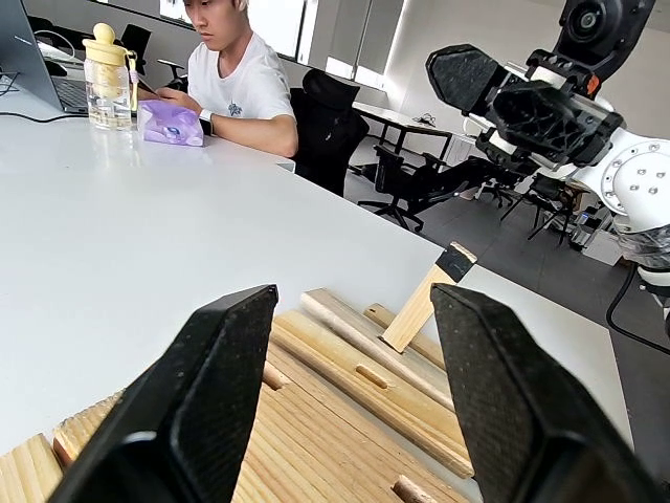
### What's the camera depth reading for the spot at pixel column 266, row 153? (Unit: inches) Return JSON.
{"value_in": 36.3}

### Which one is closer up, the spot at pixel column 486, row 99 or the spot at pixel column 259, row 307? Return JSON.
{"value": "spot at pixel column 259, row 307"}

### What's the distance from my viewpoint to the spot at pixel column 310, row 473? (Unit: inches) Return JSON.
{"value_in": 7.0}

### When you look at this picture and think about how far things are from the camera, which would you say is nearer, the spot at pixel column 469, row 100 or the spot at pixel column 624, row 202? Return JSON.
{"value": "spot at pixel column 469, row 100"}

### Distance of the spot at pixel column 597, row 70 from the lens? (Unit: inches) Return JSON.
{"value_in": 7.3}

### In three-dimensional space, how far apart are the spot at pixel column 486, row 99 and the spot at pixel column 259, row 307? (Unit: inches) Return JSON.
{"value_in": 7.9}

